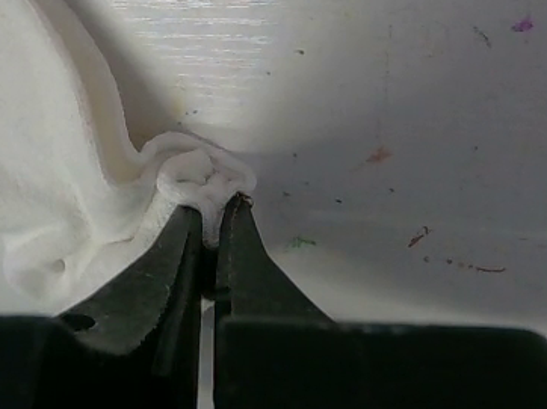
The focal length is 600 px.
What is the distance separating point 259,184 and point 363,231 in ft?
0.09

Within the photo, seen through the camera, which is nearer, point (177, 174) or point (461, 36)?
point (461, 36)

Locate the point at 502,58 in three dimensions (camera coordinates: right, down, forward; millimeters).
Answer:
(42, -27, 108)

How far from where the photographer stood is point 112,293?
8.7 centimetres

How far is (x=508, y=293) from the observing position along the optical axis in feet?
0.51

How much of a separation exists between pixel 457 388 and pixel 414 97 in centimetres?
9.3

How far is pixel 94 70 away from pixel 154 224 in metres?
0.04

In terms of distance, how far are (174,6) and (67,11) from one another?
25 mm

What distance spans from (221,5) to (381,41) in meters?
0.03

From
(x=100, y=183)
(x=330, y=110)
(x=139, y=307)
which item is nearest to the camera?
(x=139, y=307)

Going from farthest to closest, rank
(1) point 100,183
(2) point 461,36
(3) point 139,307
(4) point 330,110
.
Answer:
(1) point 100,183 → (4) point 330,110 → (2) point 461,36 → (3) point 139,307

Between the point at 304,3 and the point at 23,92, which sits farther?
the point at 23,92

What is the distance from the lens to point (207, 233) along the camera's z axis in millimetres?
124

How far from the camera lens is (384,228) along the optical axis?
0.492 ft

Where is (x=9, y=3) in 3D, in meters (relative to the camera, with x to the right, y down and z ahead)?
(-0.058, -0.044, 0.122)

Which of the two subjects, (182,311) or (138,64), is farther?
(138,64)

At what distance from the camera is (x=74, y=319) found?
76 mm

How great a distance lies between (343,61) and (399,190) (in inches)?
1.46

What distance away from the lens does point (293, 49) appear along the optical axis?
4.63 inches

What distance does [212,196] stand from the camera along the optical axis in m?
0.14

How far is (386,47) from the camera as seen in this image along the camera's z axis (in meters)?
0.11

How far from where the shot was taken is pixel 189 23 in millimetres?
119

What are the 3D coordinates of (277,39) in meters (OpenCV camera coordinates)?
(0.001, -0.033, 0.117)
